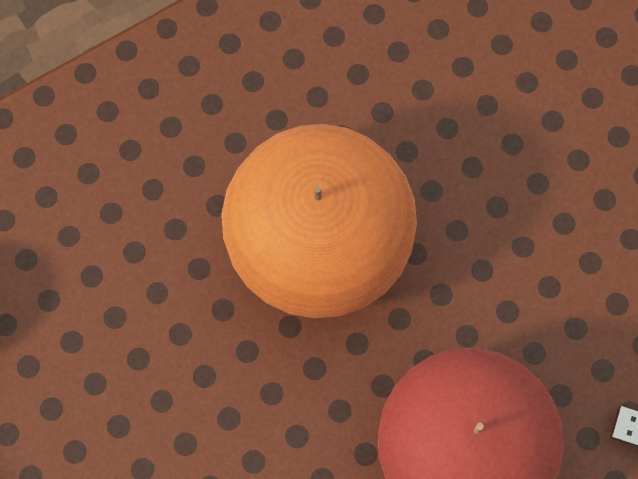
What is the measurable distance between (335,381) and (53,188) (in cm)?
13.2

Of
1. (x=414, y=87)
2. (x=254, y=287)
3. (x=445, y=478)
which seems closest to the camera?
(x=445, y=478)

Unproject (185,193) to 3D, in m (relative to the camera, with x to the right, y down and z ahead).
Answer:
(-0.051, -0.018, 0.583)

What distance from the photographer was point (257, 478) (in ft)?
1.822

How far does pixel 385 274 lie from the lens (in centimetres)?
52.8

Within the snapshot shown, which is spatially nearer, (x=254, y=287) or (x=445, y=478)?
(x=445, y=478)

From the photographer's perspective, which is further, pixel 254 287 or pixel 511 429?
pixel 254 287

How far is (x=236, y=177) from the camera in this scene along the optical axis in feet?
1.756

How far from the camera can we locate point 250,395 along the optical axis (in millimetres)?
563

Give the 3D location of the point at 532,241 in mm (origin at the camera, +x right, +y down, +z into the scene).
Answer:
(81, 1, 576)

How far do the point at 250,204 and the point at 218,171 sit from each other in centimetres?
6.6

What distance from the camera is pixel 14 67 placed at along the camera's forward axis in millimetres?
1407

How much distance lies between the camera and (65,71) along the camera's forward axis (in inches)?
23.45

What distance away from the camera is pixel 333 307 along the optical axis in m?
0.530

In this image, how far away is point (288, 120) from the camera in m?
0.589

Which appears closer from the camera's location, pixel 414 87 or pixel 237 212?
pixel 237 212

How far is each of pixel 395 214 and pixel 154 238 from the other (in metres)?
0.105

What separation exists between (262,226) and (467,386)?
0.088 meters

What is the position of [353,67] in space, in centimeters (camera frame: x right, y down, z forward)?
(1.3, -6.7, 59.4)

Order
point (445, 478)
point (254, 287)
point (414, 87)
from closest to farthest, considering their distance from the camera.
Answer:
point (445, 478) → point (254, 287) → point (414, 87)

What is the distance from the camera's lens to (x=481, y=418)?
0.500 m

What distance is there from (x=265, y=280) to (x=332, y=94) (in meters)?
0.100

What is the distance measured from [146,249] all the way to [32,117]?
0.070 m
